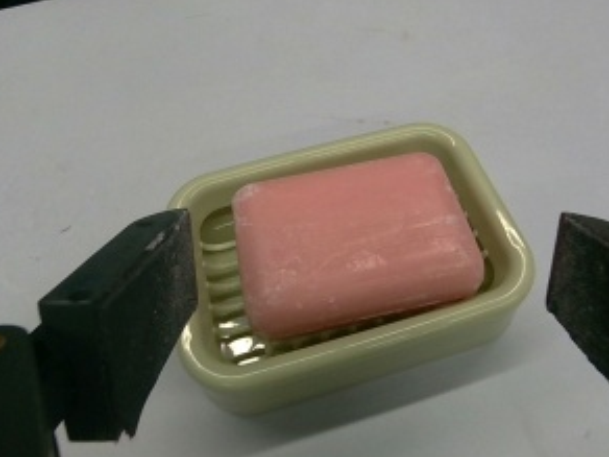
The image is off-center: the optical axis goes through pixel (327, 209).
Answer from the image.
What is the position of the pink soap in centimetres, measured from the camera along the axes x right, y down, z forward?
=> (1.0, 1.3, 14.3)
